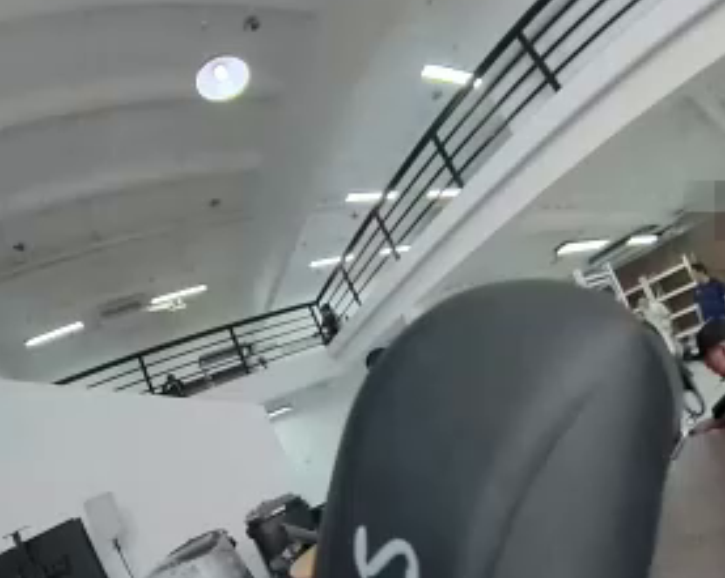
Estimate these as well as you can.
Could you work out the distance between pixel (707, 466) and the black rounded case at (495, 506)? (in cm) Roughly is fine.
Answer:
Estimated: 116 centimetres.
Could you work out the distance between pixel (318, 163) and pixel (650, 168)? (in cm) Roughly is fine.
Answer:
Estimated: 440 centimetres.
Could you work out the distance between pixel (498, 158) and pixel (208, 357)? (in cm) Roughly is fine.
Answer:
Estimated: 494 centimetres.
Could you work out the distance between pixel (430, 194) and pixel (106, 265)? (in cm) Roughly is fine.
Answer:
Estimated: 539 centimetres.
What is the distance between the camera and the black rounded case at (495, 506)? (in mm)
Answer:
About 69 millimetres.
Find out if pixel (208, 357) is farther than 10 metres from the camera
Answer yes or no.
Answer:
No.
